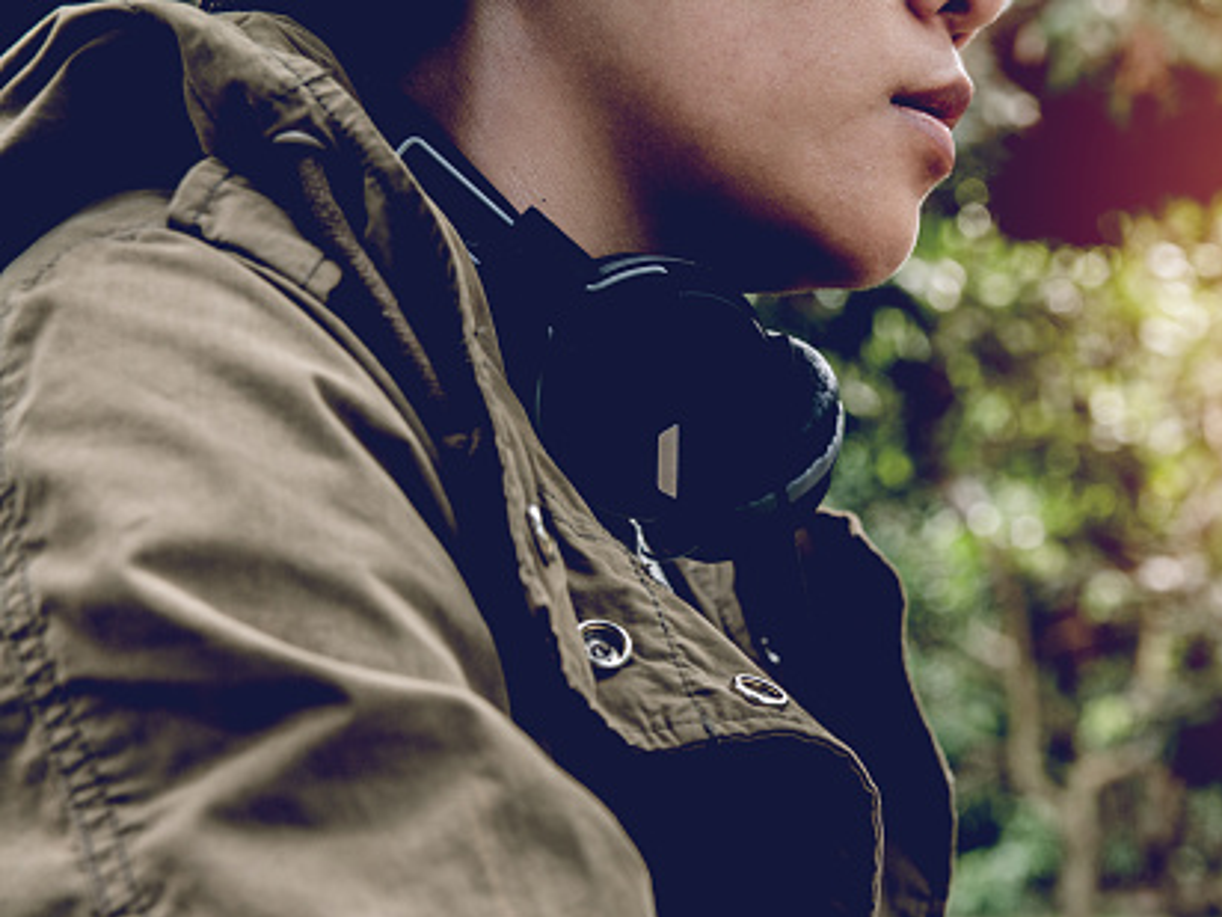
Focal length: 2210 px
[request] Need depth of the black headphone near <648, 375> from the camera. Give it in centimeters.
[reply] Around 58.1 cm.
